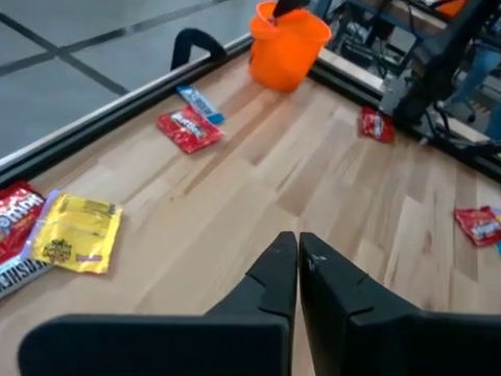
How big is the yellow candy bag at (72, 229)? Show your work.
Real size ≈ 7.4 cm
Edge pixels: (63, 267), (81, 198)
Size in the image = √((81 − 63)² + (267 − 198)²) = 71 px
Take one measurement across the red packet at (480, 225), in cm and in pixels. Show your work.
Real size ≈ 6.5 cm
Edge pixels: (469, 209), (493, 243)
Size in the image = √((493 − 469)² + (243 − 209)²) = 42 px
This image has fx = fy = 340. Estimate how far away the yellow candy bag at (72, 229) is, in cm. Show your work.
Distance = focal length × real size ÷ size in the image = 340 × 7.4 ÷ 71 = 35.4 cm
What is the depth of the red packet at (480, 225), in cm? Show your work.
Distance = focal length × real size ÷ size in the image = 340 × 6.5 ÷ 42 = 52.6 cm
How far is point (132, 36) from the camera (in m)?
2.291
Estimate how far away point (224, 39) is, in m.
2.718
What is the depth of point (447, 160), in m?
0.684
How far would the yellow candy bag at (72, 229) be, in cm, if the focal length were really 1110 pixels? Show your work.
Distance = focal length × real size ÷ size in the image = 1110 × 7.4 ÷ 71 = 115.7 cm
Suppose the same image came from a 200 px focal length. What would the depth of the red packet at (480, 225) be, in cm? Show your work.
Distance = focal length × real size ÷ size in the image = 200 × 6.5 ÷ 42 = 31.0 cm
